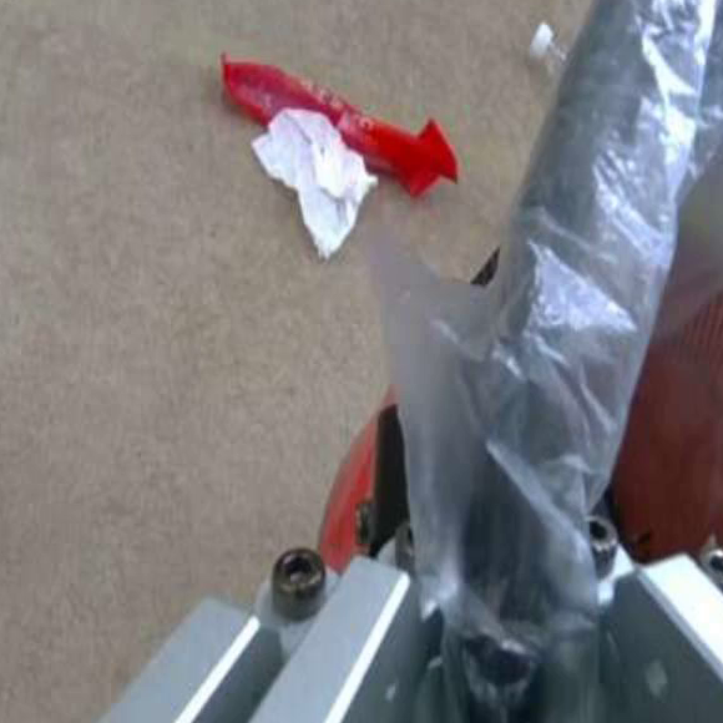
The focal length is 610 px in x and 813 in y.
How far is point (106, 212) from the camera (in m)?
0.466
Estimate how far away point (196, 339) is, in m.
0.459
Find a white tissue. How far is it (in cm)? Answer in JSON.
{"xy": [304, 152], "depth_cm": 55.9}
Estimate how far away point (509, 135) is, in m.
0.735
